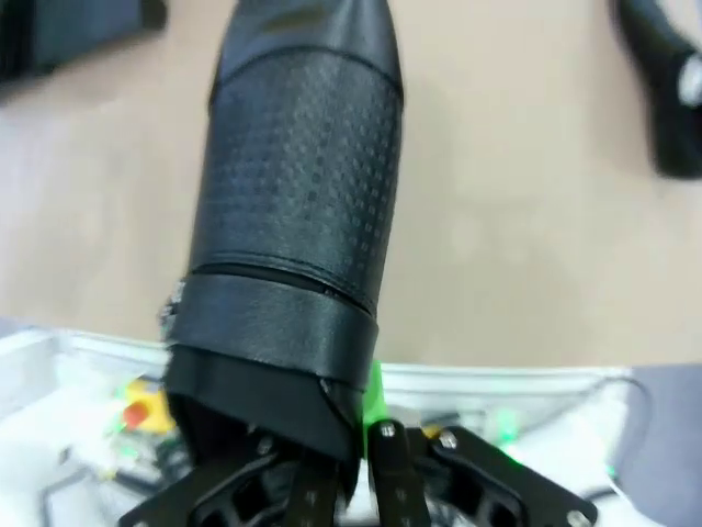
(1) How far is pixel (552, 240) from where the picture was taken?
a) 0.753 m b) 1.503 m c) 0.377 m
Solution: c) 0.377 m
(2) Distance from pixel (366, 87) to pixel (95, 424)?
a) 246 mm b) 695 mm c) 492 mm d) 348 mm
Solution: b) 695 mm
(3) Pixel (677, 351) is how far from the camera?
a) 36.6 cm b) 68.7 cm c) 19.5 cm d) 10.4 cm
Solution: a) 36.6 cm
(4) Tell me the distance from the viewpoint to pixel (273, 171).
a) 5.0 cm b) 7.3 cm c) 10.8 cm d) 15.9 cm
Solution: c) 10.8 cm
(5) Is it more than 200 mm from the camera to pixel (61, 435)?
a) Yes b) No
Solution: a) Yes
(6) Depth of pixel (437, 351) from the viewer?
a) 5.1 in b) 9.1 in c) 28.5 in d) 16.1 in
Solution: d) 16.1 in
